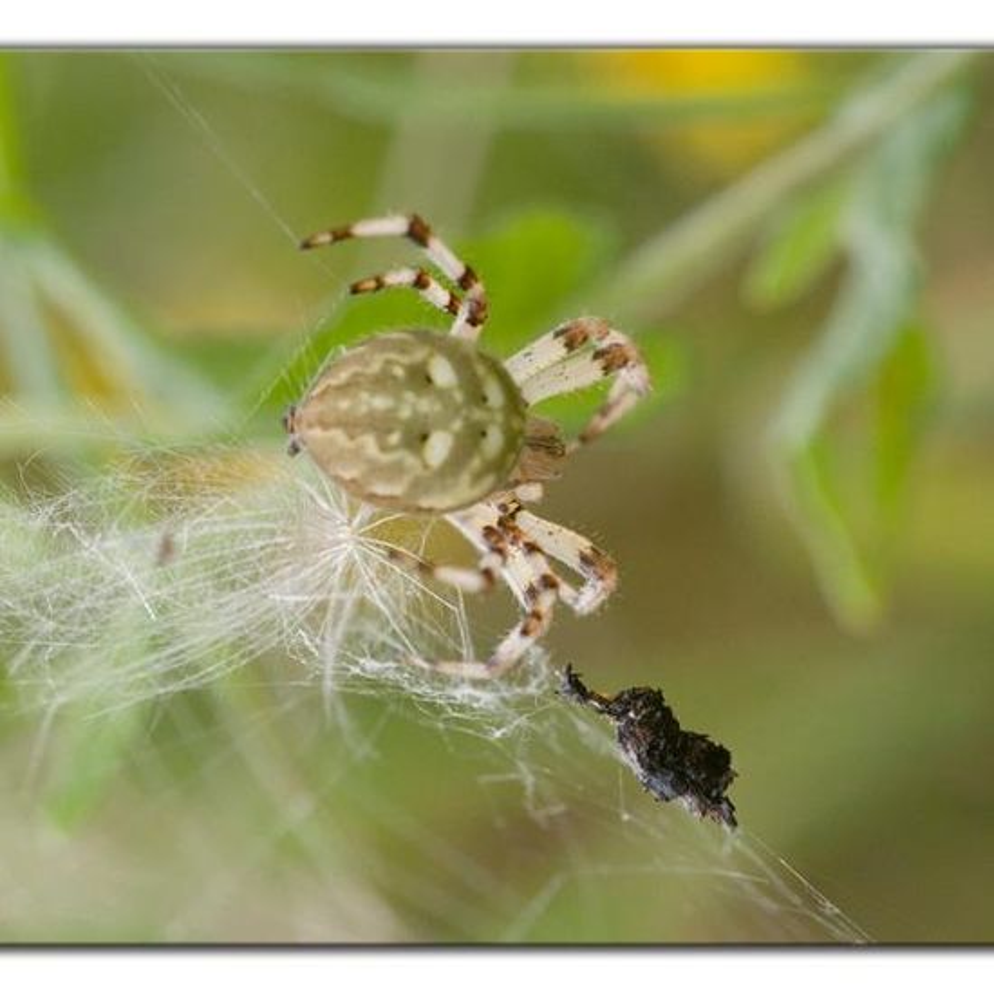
> Compute the depth of the yellow flower in camera coordinates. (Unit: m)
Roughly 0.172 meters.
> Is the gap between the camera and the spider smaller than 0.19 meters? (Y/N)
Y.
> the depth at the green stem at <767, 192> in m?
Estimated at 0.161 meters.
> How far from the camera would you say the green leaf at <861, 365> is in m?
0.155 meters.
> how far away is the spot at <159, 257> from the camera in this shot
(Unit: m)
Maybe 0.184 meters.
> How far off is the spot at <26, 810> from whoever took this picture in m?
About 0.160 meters.
> What distance is the spot at <143, 221> from the camera at in m?
Its depth is about 0.183 meters.
